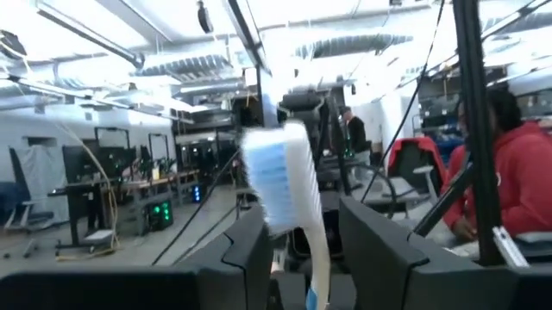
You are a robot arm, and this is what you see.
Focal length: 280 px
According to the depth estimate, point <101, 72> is 4.53 metres from the camera.
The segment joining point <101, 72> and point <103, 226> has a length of 2.51 metres.
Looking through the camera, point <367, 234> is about 0.08 metres away.
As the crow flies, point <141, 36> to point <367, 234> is 4.81 metres.
